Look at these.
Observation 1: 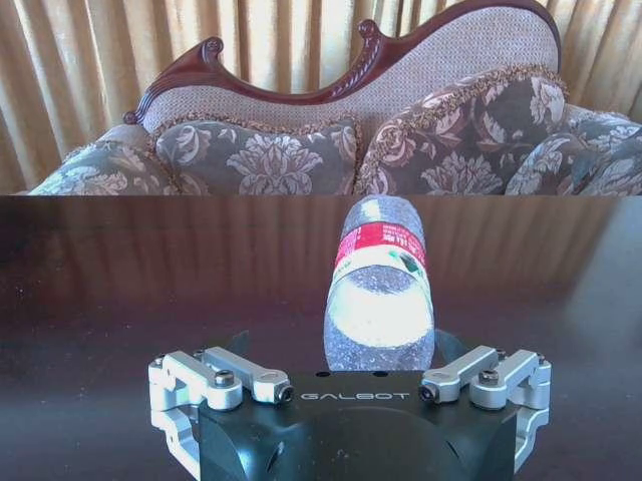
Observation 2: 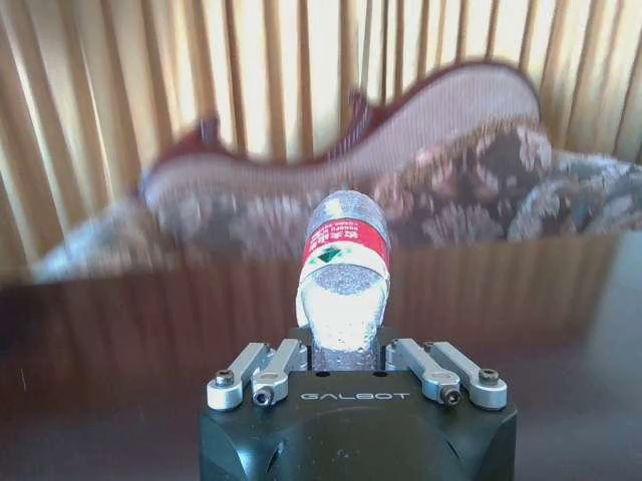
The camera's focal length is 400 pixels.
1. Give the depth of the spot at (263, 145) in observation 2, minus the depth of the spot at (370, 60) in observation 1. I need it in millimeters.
532 mm
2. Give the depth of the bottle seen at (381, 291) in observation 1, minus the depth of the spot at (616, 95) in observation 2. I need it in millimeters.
-2032 mm
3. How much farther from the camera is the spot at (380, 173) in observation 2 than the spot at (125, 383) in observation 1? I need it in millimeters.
1324 mm
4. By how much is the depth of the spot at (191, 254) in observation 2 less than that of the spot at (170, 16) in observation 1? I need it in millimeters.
531 mm
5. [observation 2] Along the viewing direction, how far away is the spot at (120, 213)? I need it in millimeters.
About 1353 mm
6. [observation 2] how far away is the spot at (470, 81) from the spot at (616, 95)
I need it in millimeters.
About 1338 mm
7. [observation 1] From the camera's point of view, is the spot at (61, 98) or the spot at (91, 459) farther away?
The spot at (61, 98)
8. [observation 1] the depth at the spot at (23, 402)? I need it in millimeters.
About 212 mm
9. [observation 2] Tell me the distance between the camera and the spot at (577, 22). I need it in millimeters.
About 2094 mm
